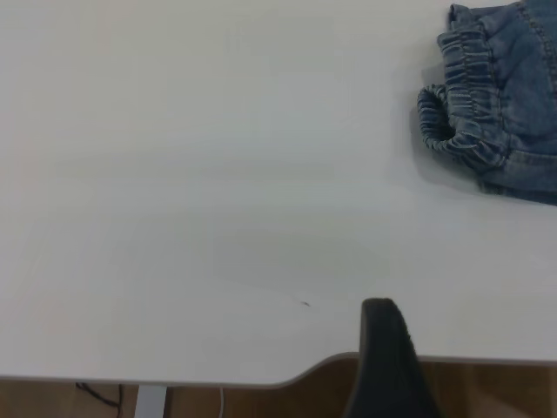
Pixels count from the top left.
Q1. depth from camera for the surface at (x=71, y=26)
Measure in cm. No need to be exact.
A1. Looks like 59 centimetres.

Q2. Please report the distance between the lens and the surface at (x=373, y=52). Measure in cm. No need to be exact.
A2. About 54 centimetres.

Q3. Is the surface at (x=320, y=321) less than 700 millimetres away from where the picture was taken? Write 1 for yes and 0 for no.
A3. 1

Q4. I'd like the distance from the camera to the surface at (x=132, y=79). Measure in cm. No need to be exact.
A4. The depth is 54 centimetres.

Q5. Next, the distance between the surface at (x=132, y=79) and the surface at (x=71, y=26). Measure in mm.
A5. Estimated: 112 millimetres.

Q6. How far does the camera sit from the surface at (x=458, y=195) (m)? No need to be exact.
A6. Maybe 0.46 metres.

